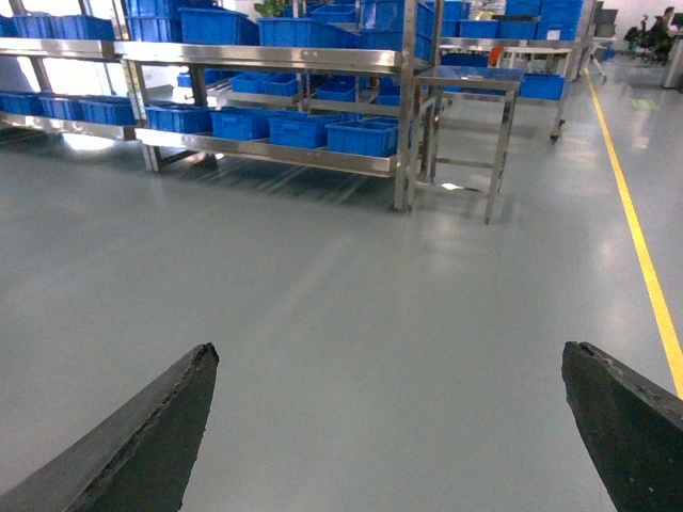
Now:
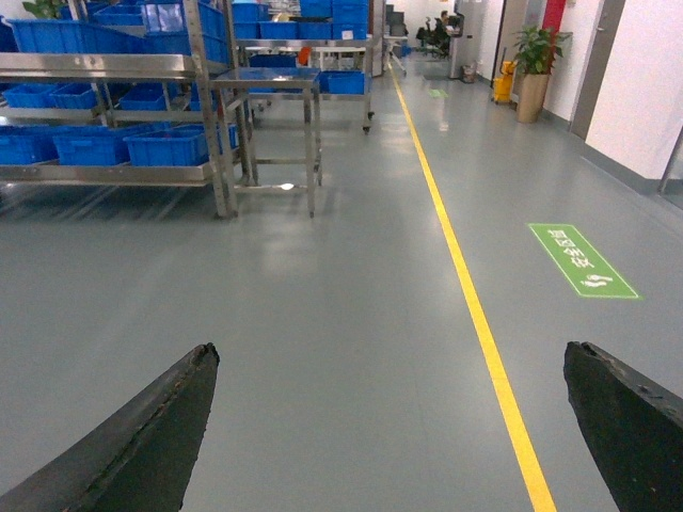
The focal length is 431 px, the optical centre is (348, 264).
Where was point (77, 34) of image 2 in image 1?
[307, 30]
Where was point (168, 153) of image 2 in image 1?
[361, 142]
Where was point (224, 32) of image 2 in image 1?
[431, 30]
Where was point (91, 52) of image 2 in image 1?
[315, 46]
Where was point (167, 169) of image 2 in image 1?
[357, 157]
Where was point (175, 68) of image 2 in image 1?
[385, 63]
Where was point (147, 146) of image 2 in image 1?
[344, 134]
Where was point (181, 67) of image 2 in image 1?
[391, 63]
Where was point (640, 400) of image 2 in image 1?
on the gripper
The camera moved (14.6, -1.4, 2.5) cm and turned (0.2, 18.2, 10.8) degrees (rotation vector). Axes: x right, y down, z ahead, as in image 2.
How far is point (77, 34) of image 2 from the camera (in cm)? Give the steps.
Match in image 1: (307, 30)
Lens distortion: small
Corrected for the turn = (307, 30) rotated by (-0.2, -18.2, -10.8) degrees = (111, 34)
Parallax in x = 111 − 77 = 34 px
Pixels from centre = 111 − 348 = -237 px
Depth = (focal length × move right − pixels from centre × move ahead) / parallax = (431 × 14.6 − (-237) × 2.5) / 34 = (6292.6 − (-592.5)) / 34 = 6885.1 / 34 = 202.5 cm
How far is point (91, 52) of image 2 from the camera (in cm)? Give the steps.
Match in image 1: (315, 46)
Lens distortion: small
Corrected for the turn = (315, 46) rotated by (-0.2, -18.2, -10.8) degrees = (124, 52)
Parallax in x = 124 − 91 = 33 px
Pixels from centre = 124 − 348 = -224 px
Depth = (focal length × move right − pixels from centre × move ahead) / parallax = (431 × 14.6 − (-224) × 2.5) / 33 = (6292.6 − (-560)) / 33 = 6852.6 / 33 = 207.7 cm
